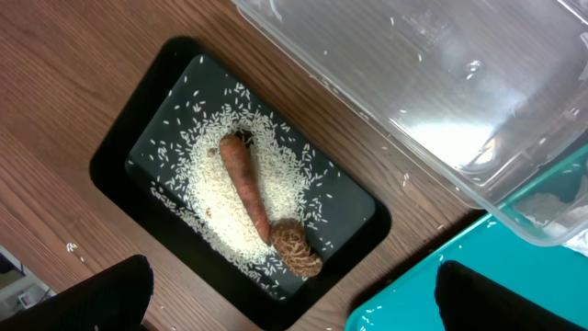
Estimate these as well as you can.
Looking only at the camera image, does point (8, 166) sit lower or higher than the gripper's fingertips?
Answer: In the camera image, point (8, 166) appears higher than the gripper's fingertips.
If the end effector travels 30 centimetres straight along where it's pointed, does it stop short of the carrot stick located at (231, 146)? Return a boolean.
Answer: False
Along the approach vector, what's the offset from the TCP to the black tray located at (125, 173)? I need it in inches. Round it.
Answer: 9 inches from the fingertips.
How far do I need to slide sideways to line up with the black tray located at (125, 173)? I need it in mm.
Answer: Roughly 197 millimetres left for the black tray located at (125, 173).
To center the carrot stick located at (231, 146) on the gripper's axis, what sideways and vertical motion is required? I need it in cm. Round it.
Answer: The sideways and vertical offset from the gripper's axis to the carrot stick located at (231, 146) is 6 centimetres left and 4 centimetres down.
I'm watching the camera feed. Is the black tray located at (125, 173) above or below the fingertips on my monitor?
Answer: The black tray located at (125, 173) appears above the fingertips in the shot.
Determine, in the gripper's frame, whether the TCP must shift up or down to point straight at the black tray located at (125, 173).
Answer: In the tool frame, the vertical direction toward the black tray located at (125, 173) is down.
